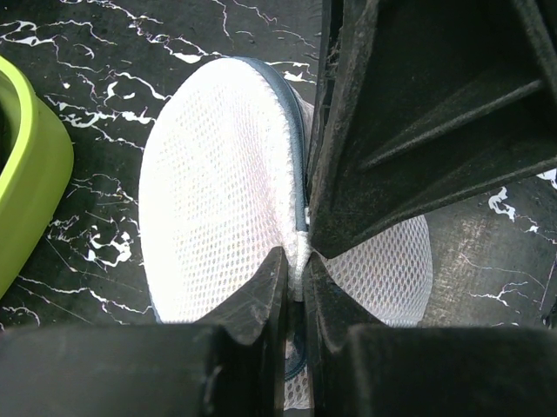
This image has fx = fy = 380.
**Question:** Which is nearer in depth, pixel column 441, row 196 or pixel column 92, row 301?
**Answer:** Pixel column 441, row 196 sits closer.

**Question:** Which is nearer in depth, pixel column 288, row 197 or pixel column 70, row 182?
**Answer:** Pixel column 288, row 197 sits closer.

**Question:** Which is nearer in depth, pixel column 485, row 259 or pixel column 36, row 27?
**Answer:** Pixel column 485, row 259 sits closer.

